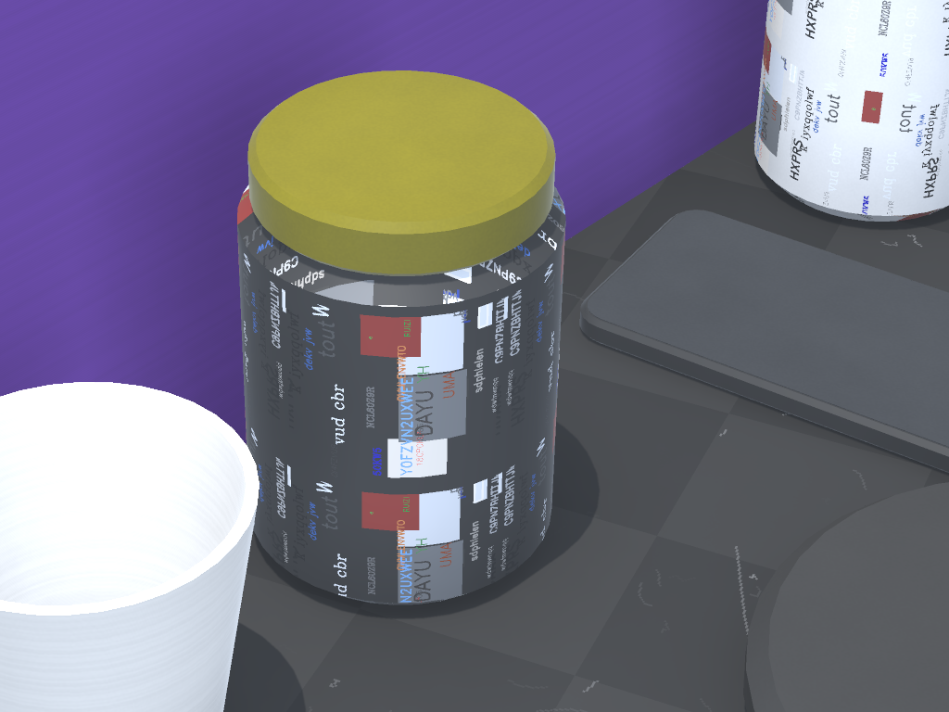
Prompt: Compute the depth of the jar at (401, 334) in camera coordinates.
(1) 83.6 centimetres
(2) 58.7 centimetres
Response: 2

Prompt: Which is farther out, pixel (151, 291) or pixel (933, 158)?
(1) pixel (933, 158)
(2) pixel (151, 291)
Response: 1

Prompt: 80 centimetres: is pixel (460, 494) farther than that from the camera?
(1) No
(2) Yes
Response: 1

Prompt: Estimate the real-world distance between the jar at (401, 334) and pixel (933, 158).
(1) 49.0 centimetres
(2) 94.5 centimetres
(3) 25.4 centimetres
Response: 3

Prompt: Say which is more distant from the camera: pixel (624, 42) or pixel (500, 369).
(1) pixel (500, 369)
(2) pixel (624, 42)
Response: 2

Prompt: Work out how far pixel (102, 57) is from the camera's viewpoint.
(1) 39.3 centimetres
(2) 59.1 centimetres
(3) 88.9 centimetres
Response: 2

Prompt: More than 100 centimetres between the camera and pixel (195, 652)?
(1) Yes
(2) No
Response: 2

